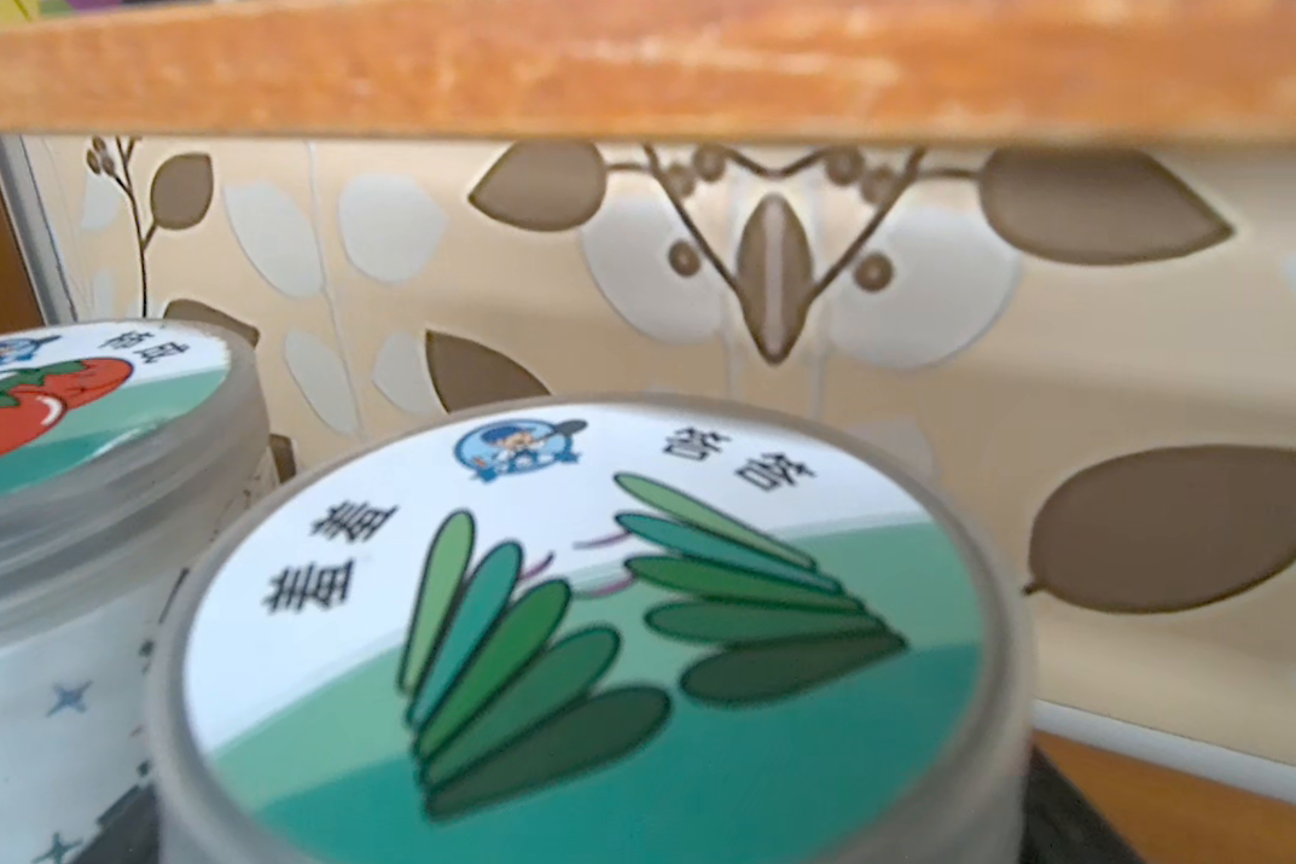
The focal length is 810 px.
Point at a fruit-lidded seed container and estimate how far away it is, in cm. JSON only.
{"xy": [587, 685], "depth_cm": 6.9}
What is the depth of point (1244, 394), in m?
0.310
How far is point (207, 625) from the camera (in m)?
0.078
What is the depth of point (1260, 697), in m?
0.335
